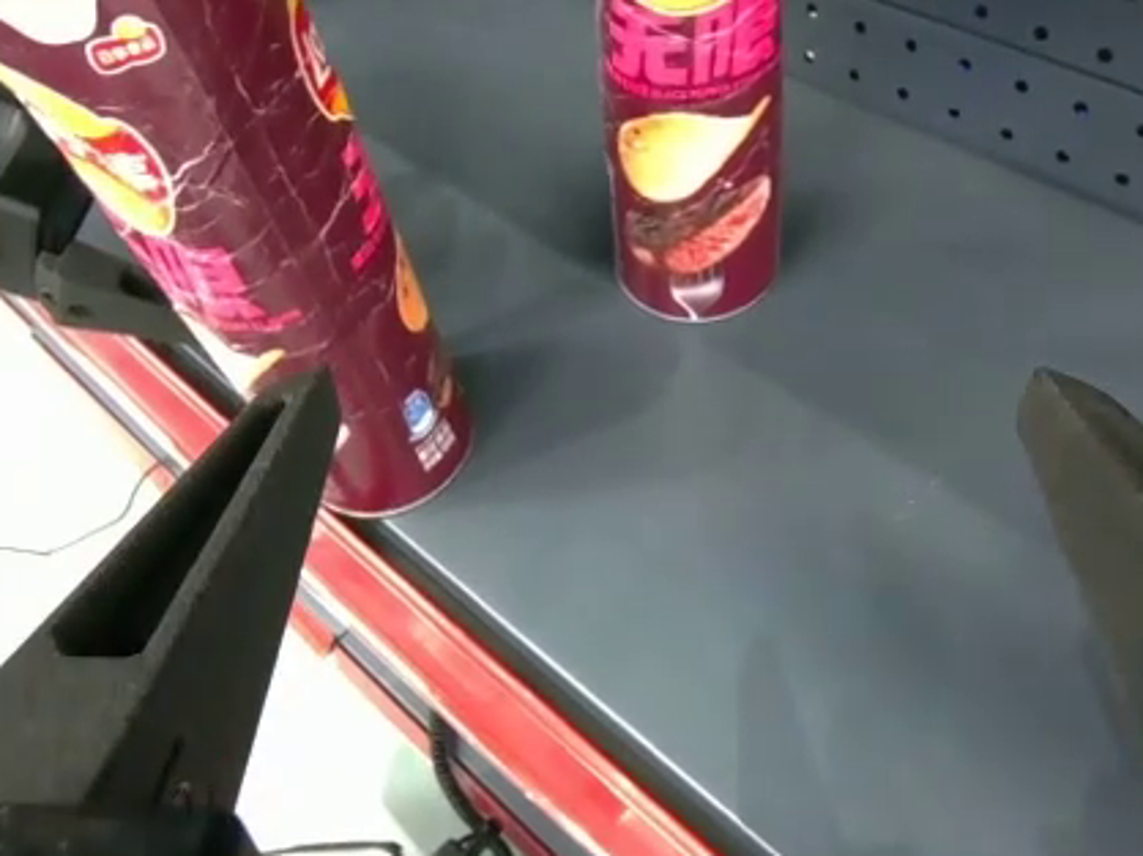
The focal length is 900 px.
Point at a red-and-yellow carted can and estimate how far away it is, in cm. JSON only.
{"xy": [146, 31], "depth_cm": 15.4}
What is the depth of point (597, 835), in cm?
27.3
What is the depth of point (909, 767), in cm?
25.5
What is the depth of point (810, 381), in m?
0.33
